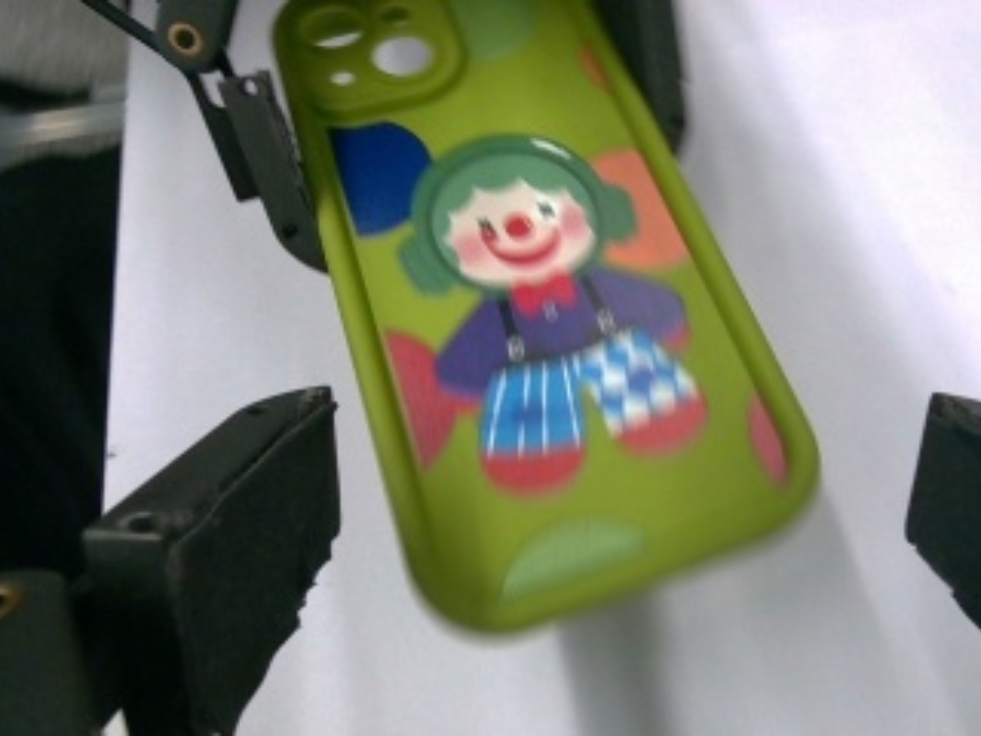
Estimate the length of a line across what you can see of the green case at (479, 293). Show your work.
Actual size ≈ 7.2 cm
Opposite edges: (348, 331), (707, 228)
Size in pixels = sqrt((707 - 348)^2 + (331 - 228)^2) = 373 px
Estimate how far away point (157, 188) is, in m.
0.22
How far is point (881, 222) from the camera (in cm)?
21.6
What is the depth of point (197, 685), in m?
0.06
